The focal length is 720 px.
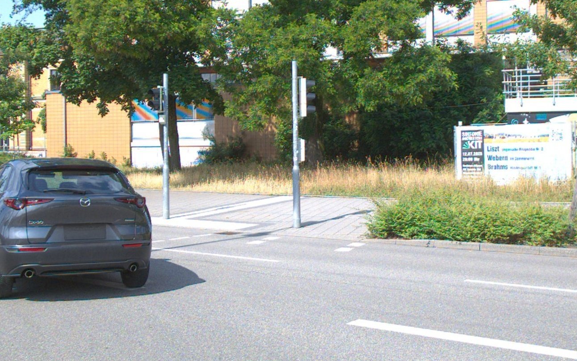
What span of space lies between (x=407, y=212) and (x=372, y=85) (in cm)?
1147

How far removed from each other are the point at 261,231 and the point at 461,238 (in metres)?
4.37

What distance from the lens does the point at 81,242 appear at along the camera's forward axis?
7.51 metres

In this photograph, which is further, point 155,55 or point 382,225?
point 155,55

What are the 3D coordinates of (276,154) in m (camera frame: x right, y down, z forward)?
(-0.68, -1.38, 40.53)

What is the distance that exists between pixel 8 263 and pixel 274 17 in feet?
59.6

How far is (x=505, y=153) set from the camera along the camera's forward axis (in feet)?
71.8

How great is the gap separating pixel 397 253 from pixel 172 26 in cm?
1406

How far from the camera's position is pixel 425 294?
845 centimetres

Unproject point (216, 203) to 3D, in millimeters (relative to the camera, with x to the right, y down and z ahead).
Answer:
(-2135, 648, 21562)

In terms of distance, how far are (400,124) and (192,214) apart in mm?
15094

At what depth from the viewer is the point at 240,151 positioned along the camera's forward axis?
135 ft

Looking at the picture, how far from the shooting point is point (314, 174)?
2774cm

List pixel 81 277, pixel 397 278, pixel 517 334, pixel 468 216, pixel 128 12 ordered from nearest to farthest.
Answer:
1. pixel 517 334
2. pixel 81 277
3. pixel 397 278
4. pixel 468 216
5. pixel 128 12

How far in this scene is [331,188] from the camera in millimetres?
23131

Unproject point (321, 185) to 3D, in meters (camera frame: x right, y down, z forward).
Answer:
(1.06, 0.16, 23.41)

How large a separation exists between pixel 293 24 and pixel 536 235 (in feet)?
45.5

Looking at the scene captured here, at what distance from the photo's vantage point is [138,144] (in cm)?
4381

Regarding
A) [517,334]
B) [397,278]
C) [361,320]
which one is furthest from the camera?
[397,278]

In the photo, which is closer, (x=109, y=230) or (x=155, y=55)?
(x=109, y=230)

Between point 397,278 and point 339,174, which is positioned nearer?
point 397,278

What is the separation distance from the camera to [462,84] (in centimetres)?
3075

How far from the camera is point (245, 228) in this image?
633 inches
